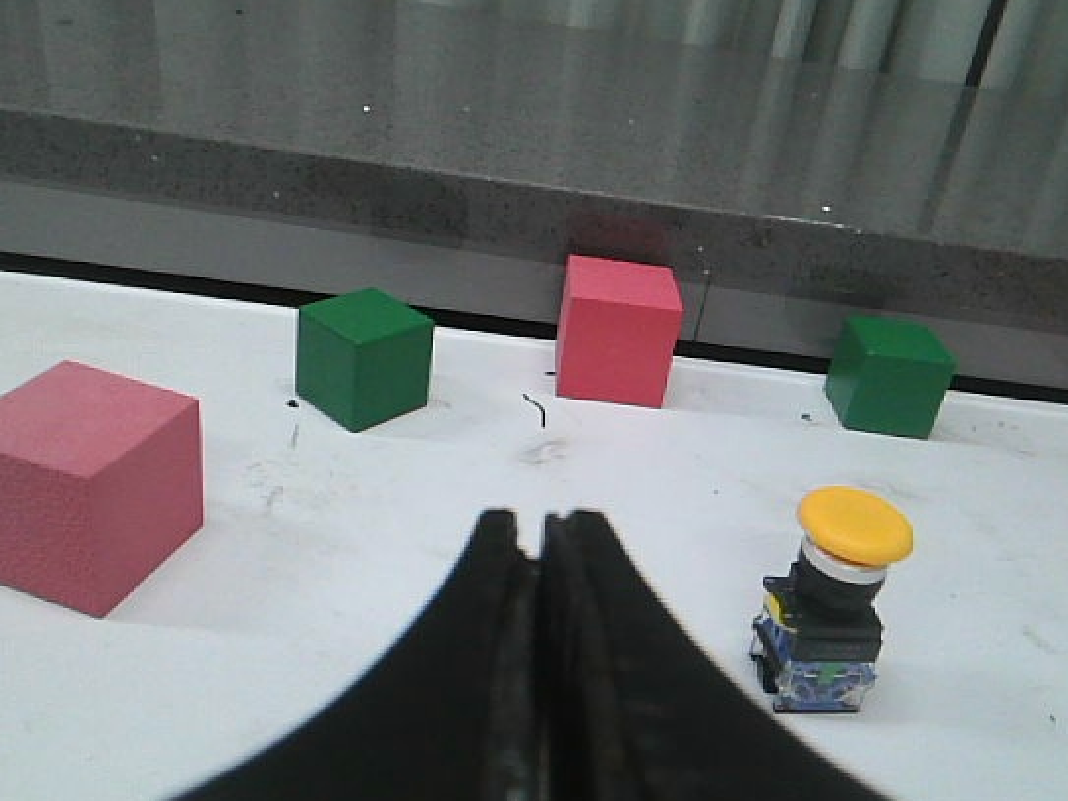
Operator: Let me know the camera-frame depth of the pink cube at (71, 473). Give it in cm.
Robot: 31.1
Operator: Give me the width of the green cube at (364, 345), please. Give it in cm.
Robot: 6.4
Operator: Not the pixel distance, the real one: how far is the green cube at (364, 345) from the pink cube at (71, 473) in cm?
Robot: 15.5
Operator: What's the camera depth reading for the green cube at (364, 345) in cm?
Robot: 44.4
